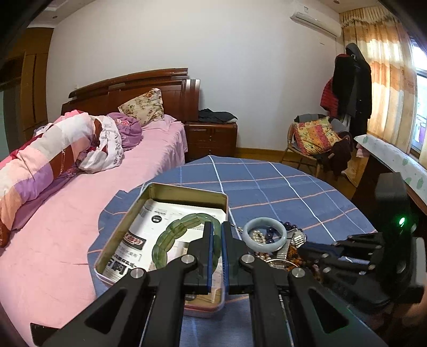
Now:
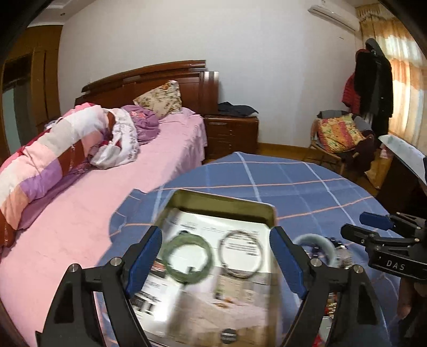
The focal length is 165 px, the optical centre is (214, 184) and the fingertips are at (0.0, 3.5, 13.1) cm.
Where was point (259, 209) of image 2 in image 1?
[216, 197]
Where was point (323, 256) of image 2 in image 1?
[277, 237]
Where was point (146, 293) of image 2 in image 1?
[126, 261]
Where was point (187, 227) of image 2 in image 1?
[159, 213]
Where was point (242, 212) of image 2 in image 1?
[204, 200]
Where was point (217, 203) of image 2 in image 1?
[182, 193]
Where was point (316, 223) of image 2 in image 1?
[274, 211]
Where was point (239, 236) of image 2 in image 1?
[200, 219]
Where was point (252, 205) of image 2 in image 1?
[210, 194]
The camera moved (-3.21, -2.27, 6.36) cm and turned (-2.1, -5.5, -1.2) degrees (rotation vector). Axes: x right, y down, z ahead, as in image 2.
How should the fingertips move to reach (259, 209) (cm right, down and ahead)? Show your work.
In image 1: (216, 197)
Lens distortion: small
With the camera's turn undone = (216, 197) rotated by (2.1, 5.5, 1.2) degrees = (232, 191)
Disparity in x = 232 - 259 = -27 px
Pixels from centre = 232 - 214 = 18 px
Depth = (focal length * move right - pixels from centre * move ahead) / disparity = (165 * (-3.21) - 18 * 6.36) / (-27) = (-529.65 - 114.48) / (-27) = -644.13 / (-27) = 23.9 cm
Right of the camera ~ 6.6 cm
Down from the camera ~ 3.8 cm
From the fingertips = (right, down, depth) - fingertips = (6.6, 3.8, 23.9) - (0.0, 3.5, 13.1) = (6.6, 0.3, 10.8) cm
Between the fingers? no
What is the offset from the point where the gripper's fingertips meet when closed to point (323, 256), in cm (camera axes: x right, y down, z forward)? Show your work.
In image 1: (277, 237)
Lens distortion: too large to triangulate
Estimated depth ~ 18.9 cm
Right of the camera ~ 16.1 cm
Down from the camera ~ 10.9 cm
From the fingertips = (right, down, depth) - fingertips = (16.1, 10.9, 18.9) - (0.0, 3.5, 13.1) = (16.1, 7.4, 5.8) cm
Between the fingers? no
